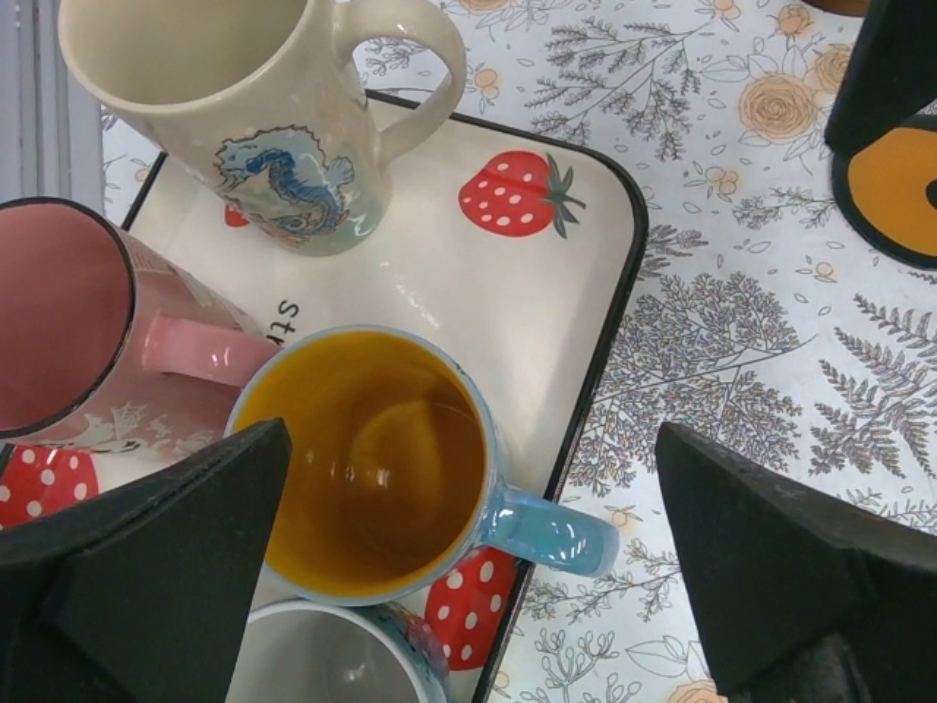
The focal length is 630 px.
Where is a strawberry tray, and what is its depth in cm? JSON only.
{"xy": [470, 292], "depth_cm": 32.0}
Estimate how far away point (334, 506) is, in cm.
27.4
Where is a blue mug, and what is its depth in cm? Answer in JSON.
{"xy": [362, 460], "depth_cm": 29.6}
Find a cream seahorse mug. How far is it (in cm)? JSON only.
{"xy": [280, 126], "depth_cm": 22.2}
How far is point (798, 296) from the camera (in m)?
0.304
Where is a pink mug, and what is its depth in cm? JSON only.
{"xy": [18, 317], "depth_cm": 24.8}
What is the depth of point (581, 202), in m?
0.323
